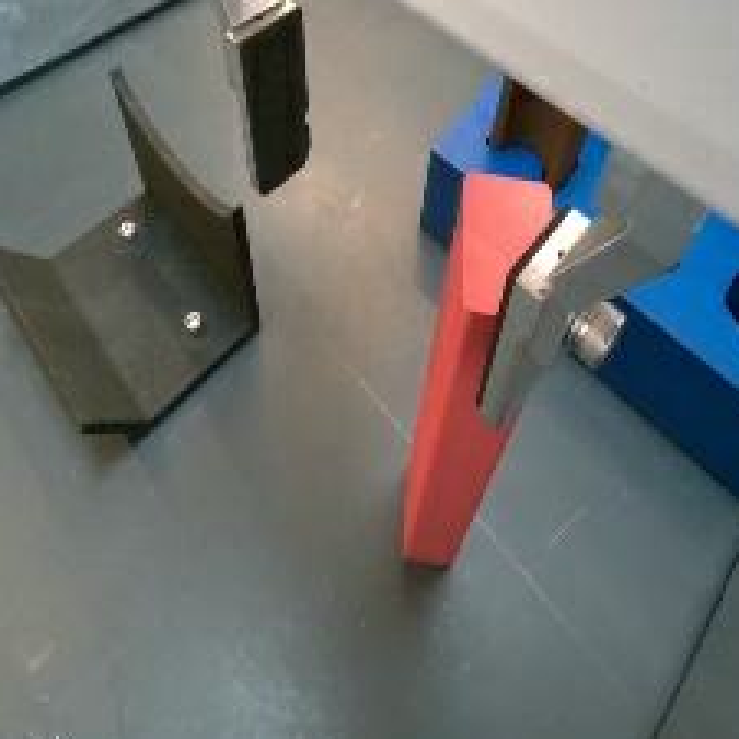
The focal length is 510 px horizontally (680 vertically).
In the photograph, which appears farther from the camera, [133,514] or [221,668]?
[133,514]

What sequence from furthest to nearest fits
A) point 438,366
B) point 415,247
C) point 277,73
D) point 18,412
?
point 415,247 → point 18,412 → point 438,366 → point 277,73

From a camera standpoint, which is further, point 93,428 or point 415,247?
point 415,247

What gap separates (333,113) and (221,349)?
184 mm

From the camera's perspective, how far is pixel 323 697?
0.228 m

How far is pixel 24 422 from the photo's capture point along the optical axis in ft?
0.901

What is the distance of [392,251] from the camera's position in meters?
0.340

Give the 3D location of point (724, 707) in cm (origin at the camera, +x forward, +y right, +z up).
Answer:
(21.7, 14.8, -10.6)

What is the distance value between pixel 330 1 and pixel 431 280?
25.9 centimetres

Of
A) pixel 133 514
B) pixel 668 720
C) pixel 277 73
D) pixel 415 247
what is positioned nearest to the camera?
pixel 277 73

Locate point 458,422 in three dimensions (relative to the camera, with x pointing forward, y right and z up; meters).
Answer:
(0.165, 0.028, -0.013)

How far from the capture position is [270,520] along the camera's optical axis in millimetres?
260

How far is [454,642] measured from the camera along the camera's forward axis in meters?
0.241

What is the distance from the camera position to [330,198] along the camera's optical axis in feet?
1.173

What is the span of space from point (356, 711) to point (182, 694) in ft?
0.254

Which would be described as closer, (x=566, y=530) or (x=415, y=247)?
(x=566, y=530)

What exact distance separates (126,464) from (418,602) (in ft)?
0.527

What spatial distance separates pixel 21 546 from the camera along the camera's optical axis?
0.810ft

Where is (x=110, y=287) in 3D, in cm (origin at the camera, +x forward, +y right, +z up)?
(30.7, -15.9, 3.8)

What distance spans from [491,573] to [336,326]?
0.137 m

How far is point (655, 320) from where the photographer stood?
0.861 ft

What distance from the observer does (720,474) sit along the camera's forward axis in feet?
0.913

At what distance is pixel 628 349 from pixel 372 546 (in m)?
0.159
